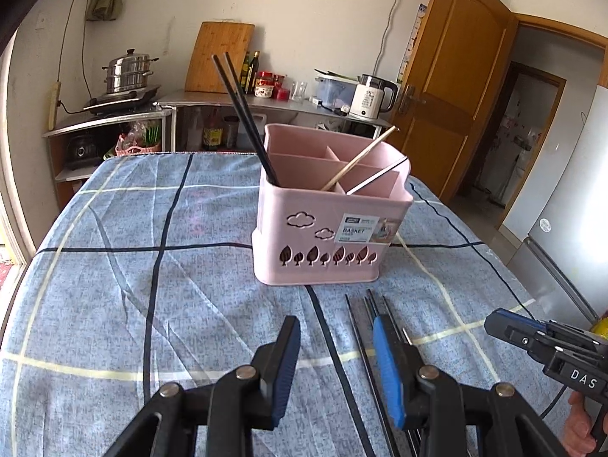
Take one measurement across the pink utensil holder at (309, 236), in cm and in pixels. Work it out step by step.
Physical size ≈ 17.2 cm
Edges: (324, 283), (343, 133)
Size in pixels = √((343 − 324)² + (283 − 133)²) = 151 px
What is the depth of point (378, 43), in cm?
125.7
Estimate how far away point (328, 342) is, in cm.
22.9
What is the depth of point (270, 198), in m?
0.208
